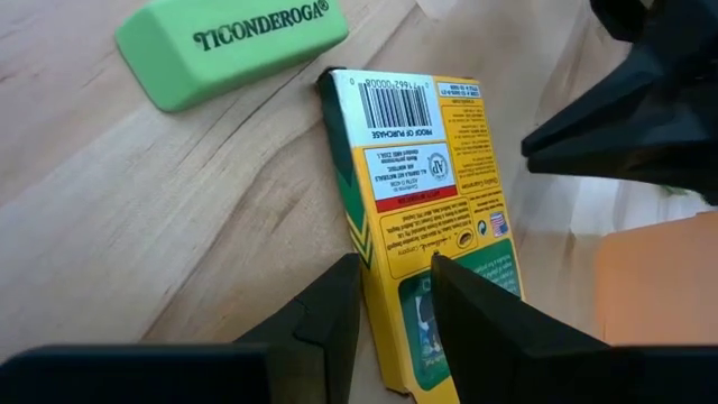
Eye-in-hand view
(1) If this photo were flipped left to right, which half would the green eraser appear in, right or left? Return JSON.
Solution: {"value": "right"}
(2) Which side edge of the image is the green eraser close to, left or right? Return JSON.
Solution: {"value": "left"}
